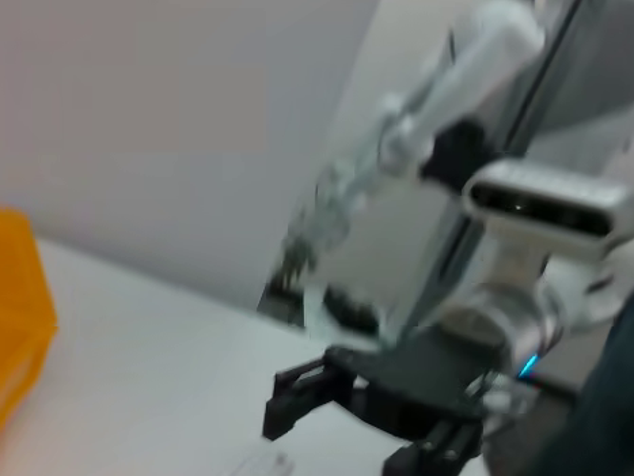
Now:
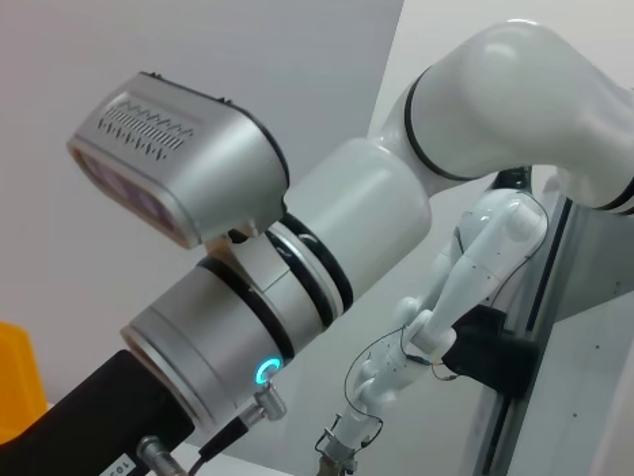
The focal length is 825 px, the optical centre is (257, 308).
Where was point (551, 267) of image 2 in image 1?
[541, 78]
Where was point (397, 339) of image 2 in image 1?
[375, 143]
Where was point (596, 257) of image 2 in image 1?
[587, 73]
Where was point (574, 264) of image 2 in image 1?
[564, 78]
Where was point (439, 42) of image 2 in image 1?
out of view
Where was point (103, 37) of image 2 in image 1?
out of view
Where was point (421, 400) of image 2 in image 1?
[388, 200]
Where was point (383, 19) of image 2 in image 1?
out of view
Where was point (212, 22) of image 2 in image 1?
out of view
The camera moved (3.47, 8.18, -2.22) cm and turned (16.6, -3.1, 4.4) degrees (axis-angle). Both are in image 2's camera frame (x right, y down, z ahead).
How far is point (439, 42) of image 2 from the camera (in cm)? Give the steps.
In image 1: out of view, so can't triangulate
Depth by eye: about 227.7 cm
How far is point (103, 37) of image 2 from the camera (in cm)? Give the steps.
In image 1: out of view, so can't triangulate
Depth by eye: about 78.3 cm
